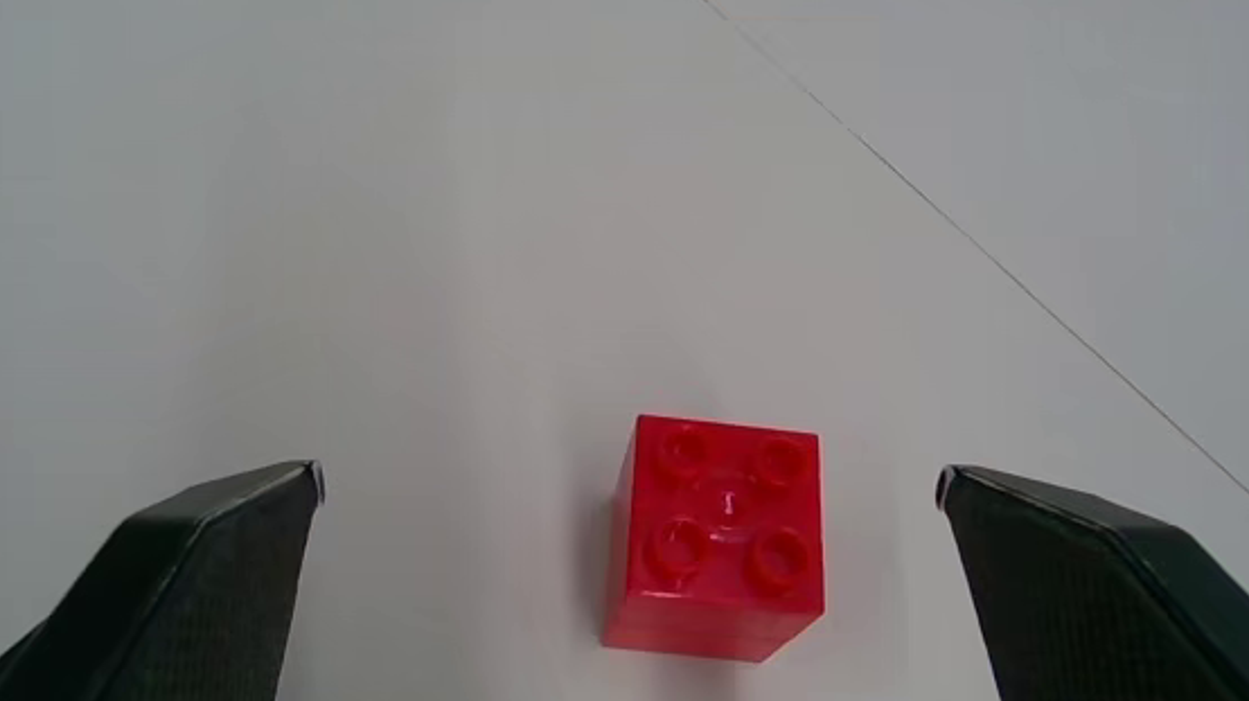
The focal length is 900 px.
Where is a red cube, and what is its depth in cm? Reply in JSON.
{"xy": [718, 564], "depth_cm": 13.1}
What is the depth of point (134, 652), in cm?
6.0
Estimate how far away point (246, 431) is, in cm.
17.0
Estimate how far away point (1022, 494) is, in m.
0.084
